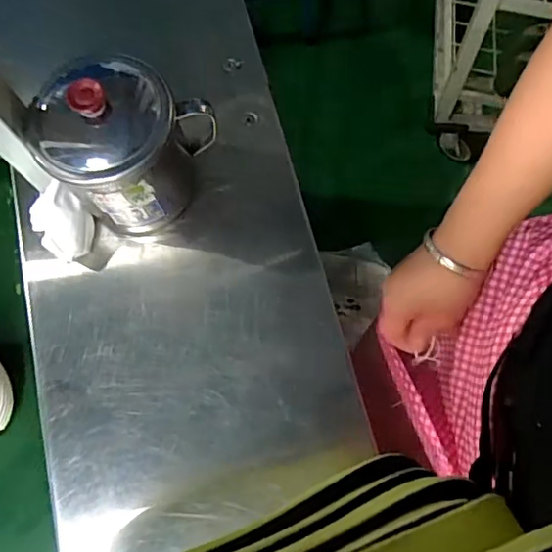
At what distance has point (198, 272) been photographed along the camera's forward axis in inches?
17.43

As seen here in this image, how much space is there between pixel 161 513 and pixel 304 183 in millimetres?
1007

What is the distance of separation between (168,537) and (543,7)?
898 millimetres

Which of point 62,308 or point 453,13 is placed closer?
point 62,308

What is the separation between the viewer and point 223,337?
1.410ft

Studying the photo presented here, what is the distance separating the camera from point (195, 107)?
39.3 centimetres

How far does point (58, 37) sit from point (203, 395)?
0.366 metres

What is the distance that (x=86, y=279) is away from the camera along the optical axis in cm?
44.6

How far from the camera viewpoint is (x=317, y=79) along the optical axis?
4.725ft

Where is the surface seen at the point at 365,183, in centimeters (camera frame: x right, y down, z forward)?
(21.5, -22.2, 132.6)

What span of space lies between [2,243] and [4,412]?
18.1cm

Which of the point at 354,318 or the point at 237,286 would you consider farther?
the point at 354,318

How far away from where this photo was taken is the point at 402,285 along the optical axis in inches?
16.04

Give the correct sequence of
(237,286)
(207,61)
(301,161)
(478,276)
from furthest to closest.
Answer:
(301,161), (207,61), (237,286), (478,276)

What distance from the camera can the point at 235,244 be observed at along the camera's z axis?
1.475ft

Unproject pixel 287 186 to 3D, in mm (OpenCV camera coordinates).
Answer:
(10, -77, 473)

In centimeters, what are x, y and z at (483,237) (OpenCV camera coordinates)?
(13.9, -2.6, 37.1)

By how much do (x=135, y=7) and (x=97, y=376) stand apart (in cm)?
36.1

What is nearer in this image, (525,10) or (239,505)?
(239,505)

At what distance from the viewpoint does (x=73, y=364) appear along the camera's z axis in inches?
16.91

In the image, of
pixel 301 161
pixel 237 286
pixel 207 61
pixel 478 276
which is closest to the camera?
pixel 478 276

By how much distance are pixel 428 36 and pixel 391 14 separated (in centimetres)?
11.3

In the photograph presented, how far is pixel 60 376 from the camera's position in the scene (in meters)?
0.428
